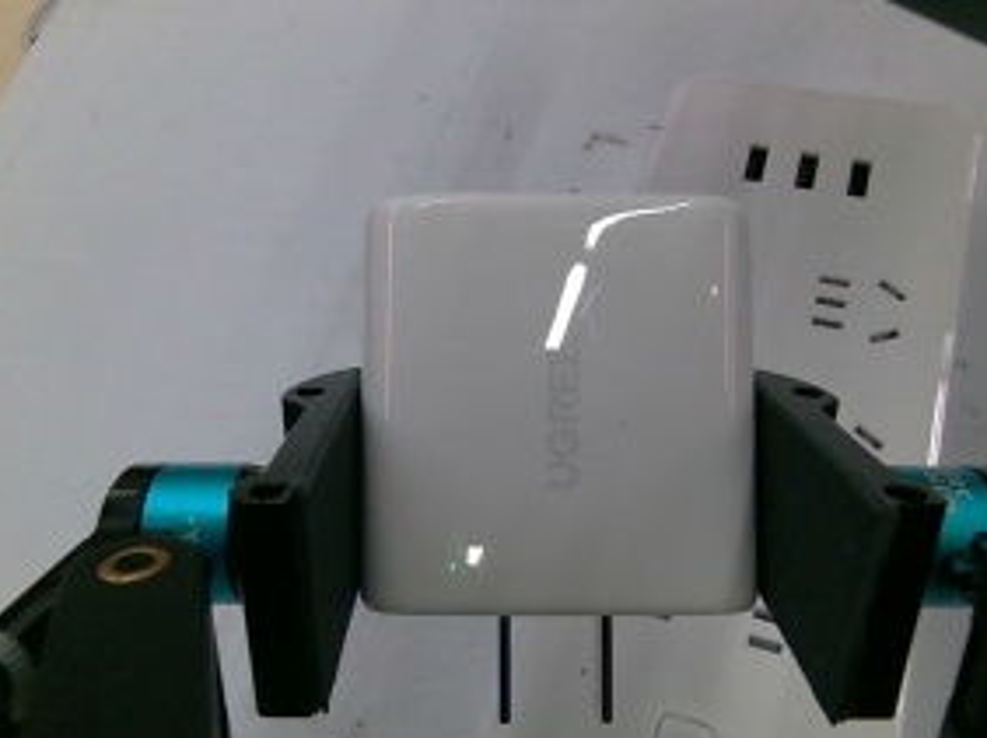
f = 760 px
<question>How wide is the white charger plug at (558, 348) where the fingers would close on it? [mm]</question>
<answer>42 millimeters</answer>
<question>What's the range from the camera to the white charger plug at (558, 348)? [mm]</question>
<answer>82 millimeters</answer>
